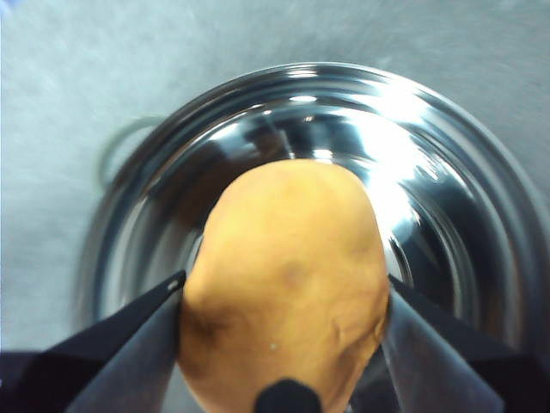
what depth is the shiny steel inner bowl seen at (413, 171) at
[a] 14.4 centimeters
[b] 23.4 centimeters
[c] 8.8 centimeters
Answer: b
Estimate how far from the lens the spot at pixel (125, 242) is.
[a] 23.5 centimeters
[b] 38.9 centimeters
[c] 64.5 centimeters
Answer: a
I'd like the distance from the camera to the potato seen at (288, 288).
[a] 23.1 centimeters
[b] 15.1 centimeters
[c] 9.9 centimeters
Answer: c
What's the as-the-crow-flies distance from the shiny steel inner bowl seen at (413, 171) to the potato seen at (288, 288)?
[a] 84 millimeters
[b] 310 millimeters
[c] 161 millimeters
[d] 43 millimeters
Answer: c
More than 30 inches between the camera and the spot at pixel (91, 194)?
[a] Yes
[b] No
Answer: b
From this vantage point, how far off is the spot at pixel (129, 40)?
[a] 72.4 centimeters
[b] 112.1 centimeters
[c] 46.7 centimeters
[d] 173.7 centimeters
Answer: c
